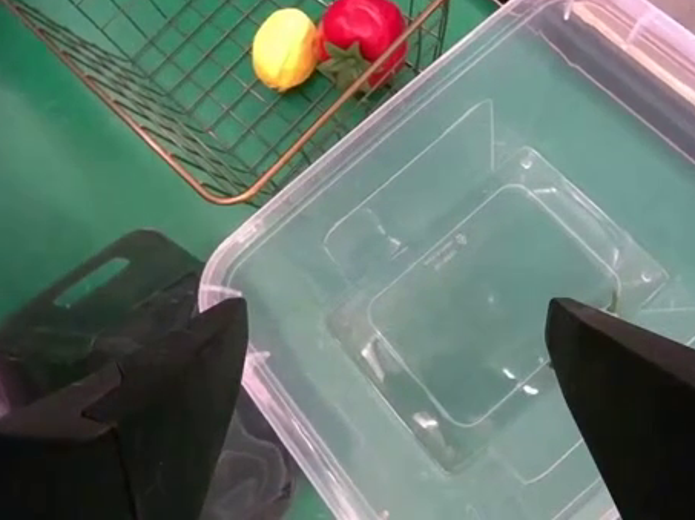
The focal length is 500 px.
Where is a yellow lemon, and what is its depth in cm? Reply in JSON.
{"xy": [284, 52], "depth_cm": 38.3}
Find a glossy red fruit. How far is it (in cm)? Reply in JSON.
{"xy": [362, 22], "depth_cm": 35.2}
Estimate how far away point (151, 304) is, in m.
0.386
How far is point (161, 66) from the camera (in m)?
0.454
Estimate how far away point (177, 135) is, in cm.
36.1
